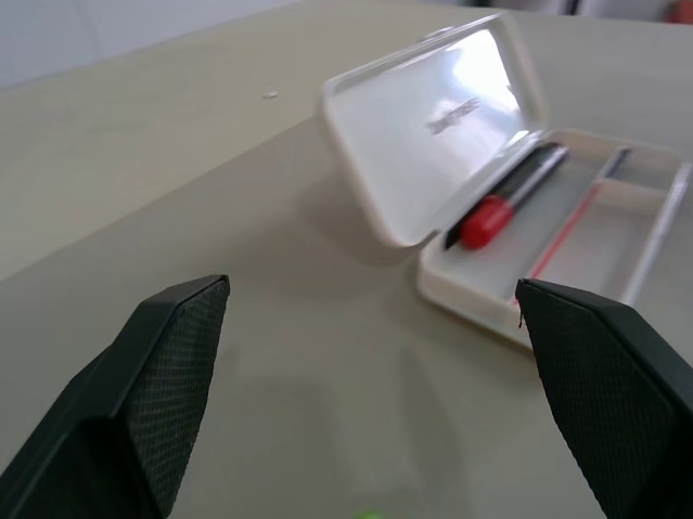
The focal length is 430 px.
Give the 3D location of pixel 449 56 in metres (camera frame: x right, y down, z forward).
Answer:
(0.061, -0.121, 0.251)

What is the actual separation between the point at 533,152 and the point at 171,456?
0.291m

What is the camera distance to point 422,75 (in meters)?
0.234

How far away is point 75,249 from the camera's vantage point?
25.4 cm

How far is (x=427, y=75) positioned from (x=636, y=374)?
21.1 cm

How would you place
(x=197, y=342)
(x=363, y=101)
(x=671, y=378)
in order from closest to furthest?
(x=671, y=378)
(x=197, y=342)
(x=363, y=101)

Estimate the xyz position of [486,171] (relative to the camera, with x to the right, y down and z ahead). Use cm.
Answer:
(8.5, -5.4, 25.8)

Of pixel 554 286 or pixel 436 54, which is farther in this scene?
pixel 436 54

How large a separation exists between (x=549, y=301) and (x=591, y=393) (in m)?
0.021

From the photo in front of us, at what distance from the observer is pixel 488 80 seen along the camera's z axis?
27.6 cm

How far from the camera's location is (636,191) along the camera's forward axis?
0.262 m

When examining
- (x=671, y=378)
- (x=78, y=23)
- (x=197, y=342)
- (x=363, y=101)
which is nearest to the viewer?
(x=671, y=378)

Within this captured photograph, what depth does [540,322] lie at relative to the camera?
0.302 feet

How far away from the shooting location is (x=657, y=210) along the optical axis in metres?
0.255

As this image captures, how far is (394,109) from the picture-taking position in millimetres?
215

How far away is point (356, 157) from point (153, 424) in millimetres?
151

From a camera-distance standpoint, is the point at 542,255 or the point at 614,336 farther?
the point at 542,255

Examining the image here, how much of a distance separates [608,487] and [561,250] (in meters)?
0.188

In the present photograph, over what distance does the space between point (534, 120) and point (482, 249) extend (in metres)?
0.133

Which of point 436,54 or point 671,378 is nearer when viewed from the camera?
point 671,378

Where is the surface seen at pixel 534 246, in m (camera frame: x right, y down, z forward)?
(0.106, -0.007, 0.240)

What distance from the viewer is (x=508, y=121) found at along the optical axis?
0.286m

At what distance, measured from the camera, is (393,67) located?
0.218 meters
